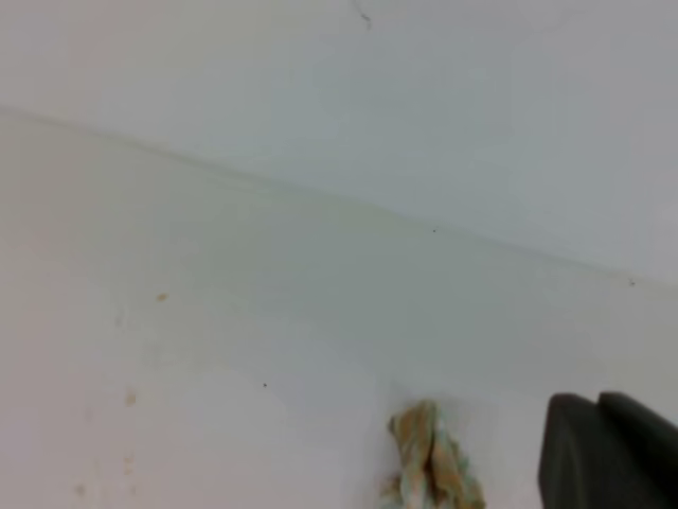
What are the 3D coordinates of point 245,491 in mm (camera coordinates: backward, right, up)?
(-387, -69, -184)

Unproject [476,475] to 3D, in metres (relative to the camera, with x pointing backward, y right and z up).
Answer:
(-0.402, 0.105, -0.179)

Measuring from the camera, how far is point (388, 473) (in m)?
0.402

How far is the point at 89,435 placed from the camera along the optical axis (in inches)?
16.08

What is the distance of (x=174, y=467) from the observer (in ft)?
1.299

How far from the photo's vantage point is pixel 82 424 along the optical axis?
413 mm

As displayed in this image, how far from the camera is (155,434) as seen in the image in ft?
1.351

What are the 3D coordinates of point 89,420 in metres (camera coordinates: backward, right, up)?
(-0.416, -0.197, -0.142)

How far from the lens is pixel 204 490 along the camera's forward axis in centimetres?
38.6

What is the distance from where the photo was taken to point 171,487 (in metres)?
0.386

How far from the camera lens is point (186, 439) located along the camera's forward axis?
41.1cm

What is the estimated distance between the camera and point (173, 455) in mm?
402
